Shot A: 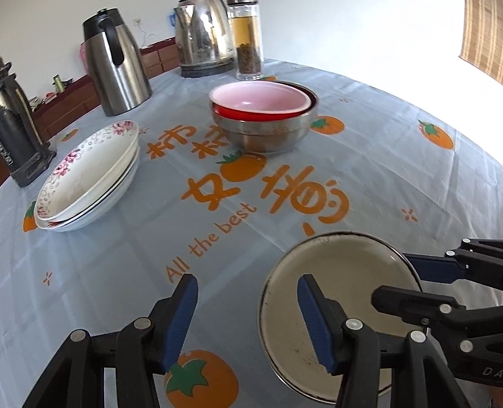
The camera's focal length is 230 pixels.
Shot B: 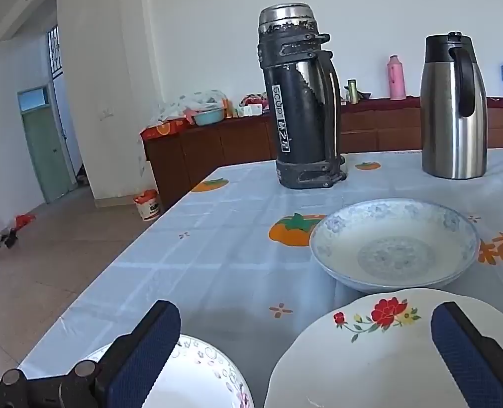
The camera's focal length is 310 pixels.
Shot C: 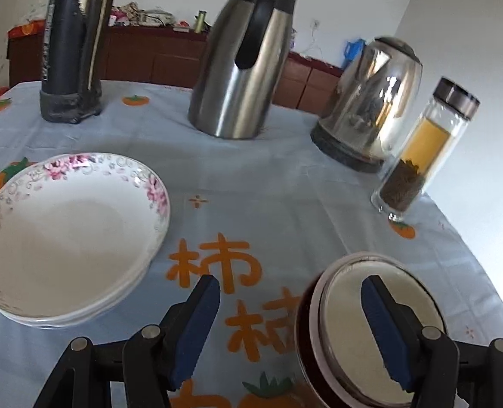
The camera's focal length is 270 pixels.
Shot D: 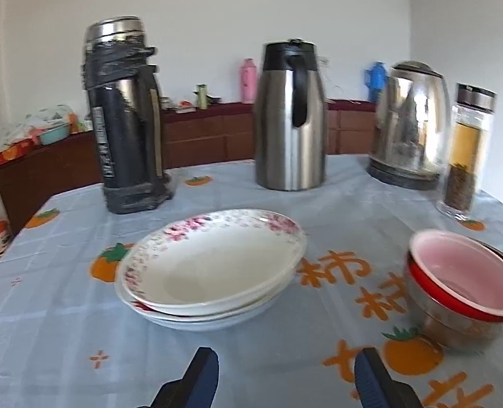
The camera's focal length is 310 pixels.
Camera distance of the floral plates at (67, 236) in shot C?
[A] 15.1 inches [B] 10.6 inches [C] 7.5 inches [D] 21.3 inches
C
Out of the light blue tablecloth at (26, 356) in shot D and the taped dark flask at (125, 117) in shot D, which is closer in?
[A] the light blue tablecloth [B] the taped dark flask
A
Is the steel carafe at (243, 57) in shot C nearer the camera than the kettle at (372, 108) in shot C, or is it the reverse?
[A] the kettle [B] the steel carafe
B
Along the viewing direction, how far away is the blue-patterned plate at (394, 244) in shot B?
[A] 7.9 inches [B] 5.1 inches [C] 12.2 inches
C
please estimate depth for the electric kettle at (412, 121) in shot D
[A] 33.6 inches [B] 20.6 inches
B
